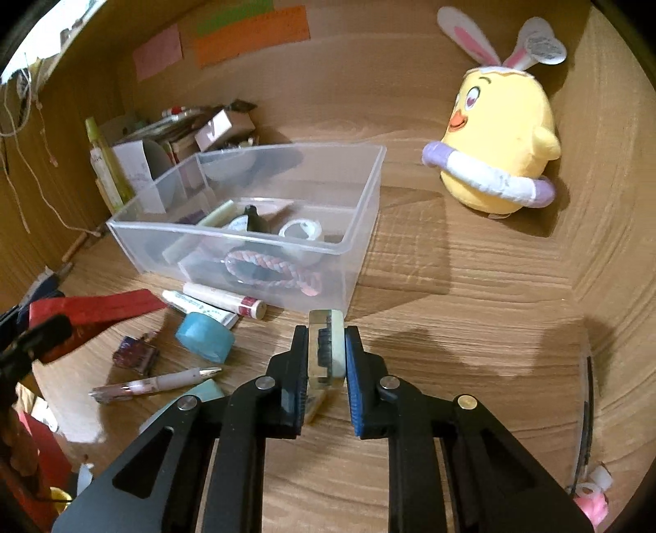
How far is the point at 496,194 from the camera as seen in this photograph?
173mm

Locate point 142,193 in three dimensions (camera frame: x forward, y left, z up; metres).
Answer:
(0.226, 0.207, 0.090)

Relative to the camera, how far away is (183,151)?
32.4cm

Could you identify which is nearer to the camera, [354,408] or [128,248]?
[354,408]

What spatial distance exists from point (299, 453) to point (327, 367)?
0.216ft

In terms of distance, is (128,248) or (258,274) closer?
(258,274)

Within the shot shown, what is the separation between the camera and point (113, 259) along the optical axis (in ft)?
0.923

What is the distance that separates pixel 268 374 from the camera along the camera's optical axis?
0.280ft

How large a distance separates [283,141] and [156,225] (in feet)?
0.948

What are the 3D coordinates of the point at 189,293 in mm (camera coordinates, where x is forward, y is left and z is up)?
(198, 116, -19)

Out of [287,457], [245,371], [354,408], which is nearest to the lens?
[354,408]

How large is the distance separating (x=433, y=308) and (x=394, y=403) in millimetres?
122

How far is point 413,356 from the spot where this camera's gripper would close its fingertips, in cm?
6.5

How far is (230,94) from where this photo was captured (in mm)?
330

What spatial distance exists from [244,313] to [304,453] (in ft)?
0.357

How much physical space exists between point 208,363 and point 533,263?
305mm

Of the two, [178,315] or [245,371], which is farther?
[178,315]

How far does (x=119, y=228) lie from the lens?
0.188m

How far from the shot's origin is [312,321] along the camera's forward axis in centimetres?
11.7

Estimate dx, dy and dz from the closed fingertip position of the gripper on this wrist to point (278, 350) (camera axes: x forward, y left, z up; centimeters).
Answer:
(3.8, 3.2, -1.8)

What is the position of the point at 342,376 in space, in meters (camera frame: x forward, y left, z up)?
(0.099, -0.008, -0.044)

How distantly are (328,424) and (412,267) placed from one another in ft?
0.464

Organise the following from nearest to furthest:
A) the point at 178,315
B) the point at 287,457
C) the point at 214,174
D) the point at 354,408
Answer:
the point at 354,408 < the point at 287,457 < the point at 178,315 < the point at 214,174

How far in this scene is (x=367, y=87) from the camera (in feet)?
0.940

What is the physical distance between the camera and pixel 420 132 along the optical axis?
1.025ft

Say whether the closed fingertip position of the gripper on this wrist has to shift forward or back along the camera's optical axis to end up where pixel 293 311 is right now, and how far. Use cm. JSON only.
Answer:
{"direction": "forward", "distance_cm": 6.1}

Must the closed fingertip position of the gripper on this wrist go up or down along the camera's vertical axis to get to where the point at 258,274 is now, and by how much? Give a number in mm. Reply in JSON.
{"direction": "up", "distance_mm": 35}
